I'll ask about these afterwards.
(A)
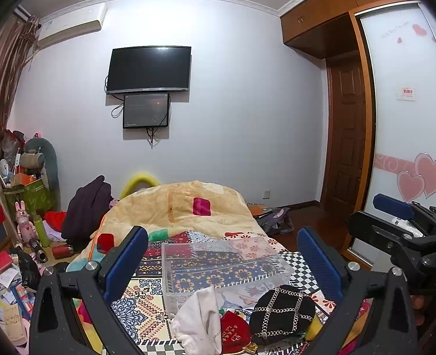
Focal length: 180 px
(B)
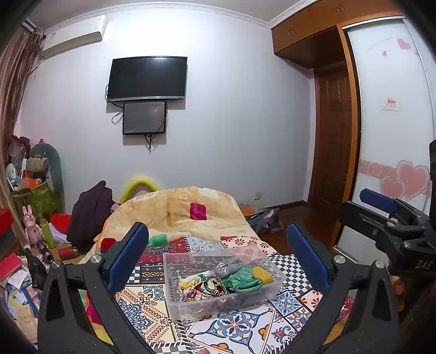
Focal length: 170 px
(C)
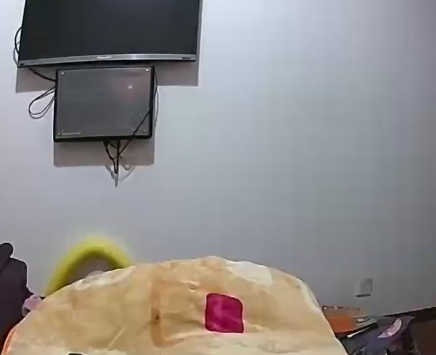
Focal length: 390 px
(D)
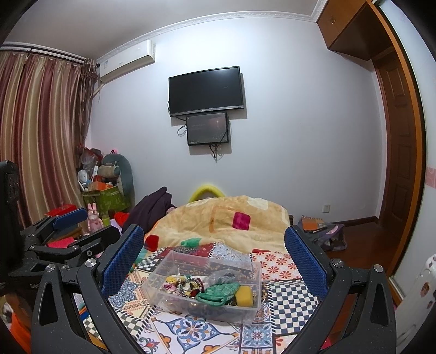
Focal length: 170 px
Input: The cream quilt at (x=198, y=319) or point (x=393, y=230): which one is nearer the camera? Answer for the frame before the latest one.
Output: Should be the cream quilt at (x=198, y=319).
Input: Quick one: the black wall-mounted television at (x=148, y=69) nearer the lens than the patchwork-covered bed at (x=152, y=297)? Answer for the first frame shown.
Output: nope
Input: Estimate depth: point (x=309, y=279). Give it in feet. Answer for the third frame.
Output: It's about 5.7 feet away.
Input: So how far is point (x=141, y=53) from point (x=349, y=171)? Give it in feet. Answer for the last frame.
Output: Looks like 8.7 feet.
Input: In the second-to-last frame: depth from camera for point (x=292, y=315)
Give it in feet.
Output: The camera is 2.7 feet from point (x=292, y=315).
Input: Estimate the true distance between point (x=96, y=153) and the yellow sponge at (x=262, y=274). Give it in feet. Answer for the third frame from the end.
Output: I get 5.3 feet.
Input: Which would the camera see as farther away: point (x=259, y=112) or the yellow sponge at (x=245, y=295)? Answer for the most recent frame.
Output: The more distant is point (x=259, y=112).
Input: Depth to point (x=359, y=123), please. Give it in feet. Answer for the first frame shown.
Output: About 4.8 feet.
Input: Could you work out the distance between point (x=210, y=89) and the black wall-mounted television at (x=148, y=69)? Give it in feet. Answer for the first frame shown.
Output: I'd say 1.9 feet.
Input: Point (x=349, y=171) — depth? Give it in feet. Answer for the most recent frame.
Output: It's about 4.5 feet away.
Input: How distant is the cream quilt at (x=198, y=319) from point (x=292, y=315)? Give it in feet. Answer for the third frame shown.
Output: Approximately 0.7 feet.
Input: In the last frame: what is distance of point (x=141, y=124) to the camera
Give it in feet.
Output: Point (x=141, y=124) sits about 5.6 feet away.
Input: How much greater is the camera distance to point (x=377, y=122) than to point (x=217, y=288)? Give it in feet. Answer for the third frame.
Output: It's 3.1 feet deeper.
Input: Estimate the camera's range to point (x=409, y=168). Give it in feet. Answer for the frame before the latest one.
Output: Depth: 6.0 feet.
